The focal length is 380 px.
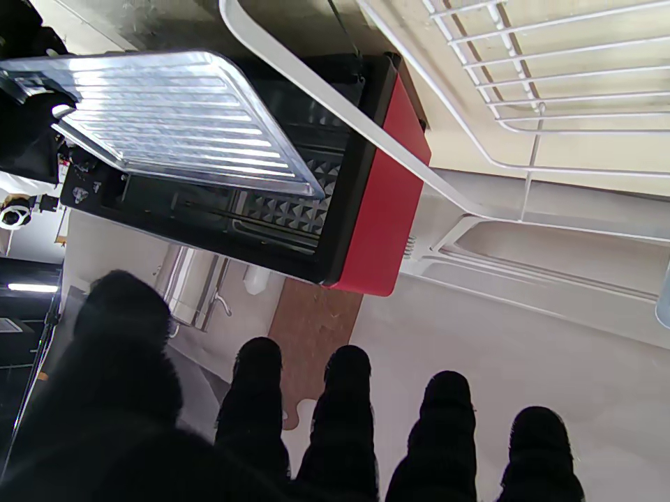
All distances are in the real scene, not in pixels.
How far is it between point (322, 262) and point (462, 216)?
316mm

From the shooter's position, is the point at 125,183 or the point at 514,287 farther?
the point at 514,287

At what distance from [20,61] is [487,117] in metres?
0.34

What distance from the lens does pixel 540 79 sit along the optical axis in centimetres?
26.7

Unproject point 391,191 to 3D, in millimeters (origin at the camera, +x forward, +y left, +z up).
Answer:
(323, -48, 50)

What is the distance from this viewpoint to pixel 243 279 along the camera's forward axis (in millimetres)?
694

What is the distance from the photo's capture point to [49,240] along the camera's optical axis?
3.60 metres

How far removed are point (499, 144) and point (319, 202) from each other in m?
0.21

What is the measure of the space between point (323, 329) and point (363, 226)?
0.34m

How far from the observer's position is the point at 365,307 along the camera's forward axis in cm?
58.4

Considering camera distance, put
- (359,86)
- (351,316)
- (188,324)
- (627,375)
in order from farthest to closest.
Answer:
1. (188,324)
2. (351,316)
3. (627,375)
4. (359,86)

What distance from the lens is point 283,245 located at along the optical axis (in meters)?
0.29

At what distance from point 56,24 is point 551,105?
498 mm

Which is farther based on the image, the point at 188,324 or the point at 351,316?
the point at 188,324

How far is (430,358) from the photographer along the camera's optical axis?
0.53m

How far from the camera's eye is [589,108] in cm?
28.4

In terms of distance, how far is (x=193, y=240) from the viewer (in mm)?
321

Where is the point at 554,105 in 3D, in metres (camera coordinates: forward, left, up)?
(0.294, -0.173, 0.114)

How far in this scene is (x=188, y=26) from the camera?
351 mm

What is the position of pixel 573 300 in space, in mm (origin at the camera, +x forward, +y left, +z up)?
(464, -301, -63)

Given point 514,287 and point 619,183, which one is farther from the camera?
point 514,287

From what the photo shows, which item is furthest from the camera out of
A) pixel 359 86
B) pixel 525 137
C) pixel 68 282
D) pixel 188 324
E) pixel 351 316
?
pixel 68 282

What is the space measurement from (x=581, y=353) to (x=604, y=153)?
0.25 metres
